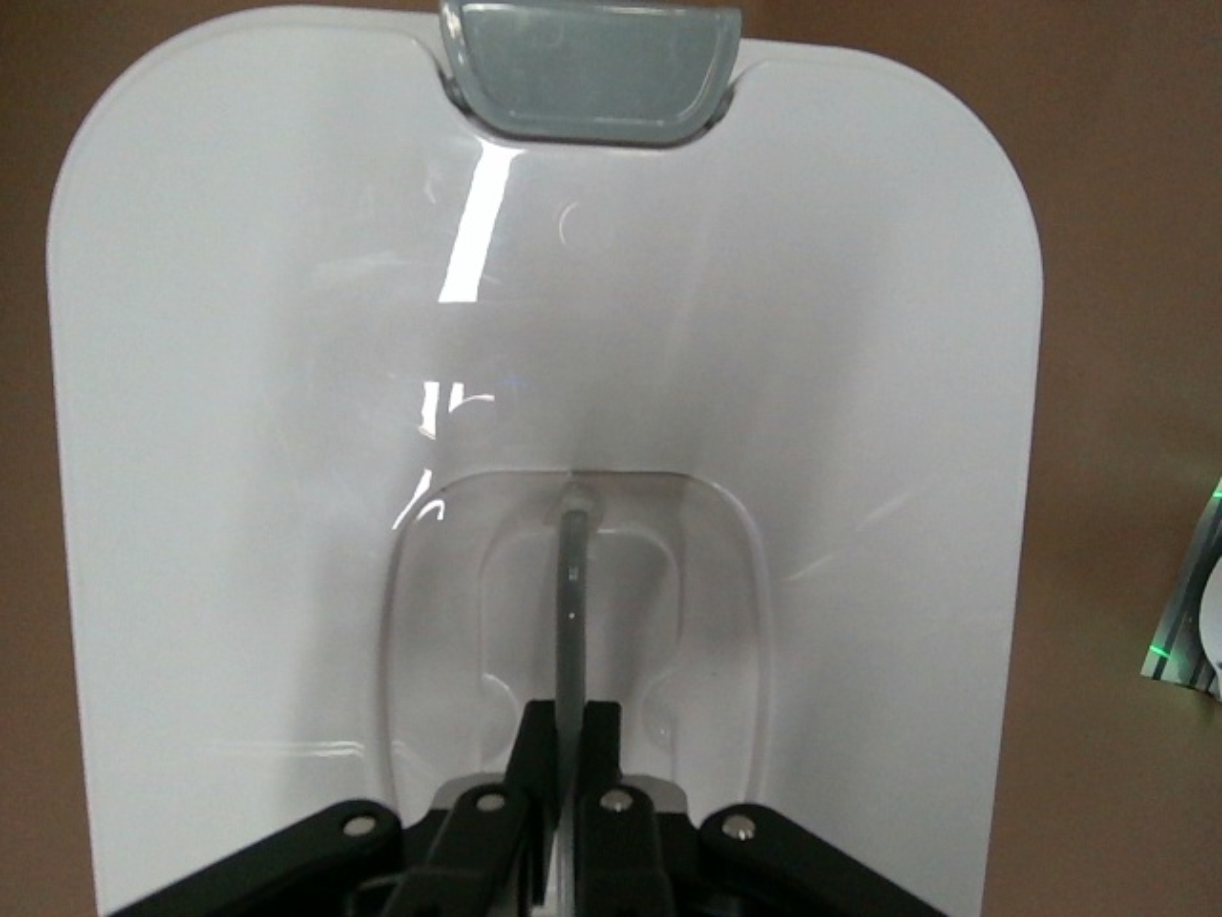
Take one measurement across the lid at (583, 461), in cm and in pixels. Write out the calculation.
Real size ~ 23.2 cm
Edges: (61, 459), (1029, 464)
Apparent size = sqrt((1029 - 61)**2 + (464 - 459)**2) = 968 px
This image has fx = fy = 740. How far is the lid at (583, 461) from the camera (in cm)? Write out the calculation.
Depth = focal length * real size / apparent size = 740 * 23.2 / 968 = 17.7 cm
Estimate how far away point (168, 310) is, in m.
0.16
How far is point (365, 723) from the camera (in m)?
0.19
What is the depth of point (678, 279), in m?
0.18
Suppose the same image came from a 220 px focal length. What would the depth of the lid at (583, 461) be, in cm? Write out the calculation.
Depth = focal length * real size / apparent size = 220 * 23.2 / 968 = 5.3 cm
